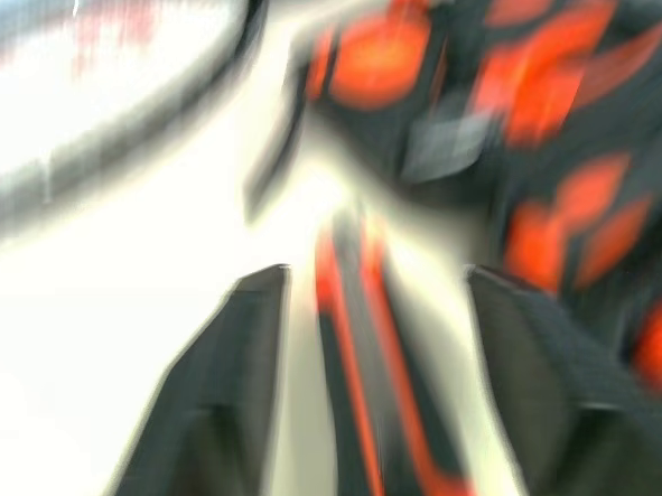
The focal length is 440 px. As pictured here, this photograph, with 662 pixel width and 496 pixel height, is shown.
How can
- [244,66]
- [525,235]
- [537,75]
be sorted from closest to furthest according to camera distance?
[525,235]
[537,75]
[244,66]

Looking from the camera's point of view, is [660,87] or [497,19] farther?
[497,19]

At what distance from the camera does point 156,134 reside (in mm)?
231

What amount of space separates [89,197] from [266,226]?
102 millimetres

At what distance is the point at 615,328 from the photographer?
12.1cm

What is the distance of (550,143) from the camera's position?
0.157m

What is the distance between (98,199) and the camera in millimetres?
221

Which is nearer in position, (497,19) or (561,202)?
(561,202)

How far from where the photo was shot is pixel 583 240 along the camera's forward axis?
0.130 meters

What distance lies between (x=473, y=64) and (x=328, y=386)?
15.2cm

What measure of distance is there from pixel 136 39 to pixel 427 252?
0.263 m

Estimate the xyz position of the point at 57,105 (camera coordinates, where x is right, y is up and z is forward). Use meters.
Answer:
(-0.164, 0.086, 0.268)

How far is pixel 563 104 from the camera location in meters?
0.168

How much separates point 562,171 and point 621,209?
0.074 ft

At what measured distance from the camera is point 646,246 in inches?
5.12

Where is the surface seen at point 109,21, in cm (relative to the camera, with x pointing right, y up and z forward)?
(-16.2, 16.6, 32.7)

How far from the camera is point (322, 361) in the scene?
0.142 m

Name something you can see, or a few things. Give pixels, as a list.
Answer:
- knife (364, 368)
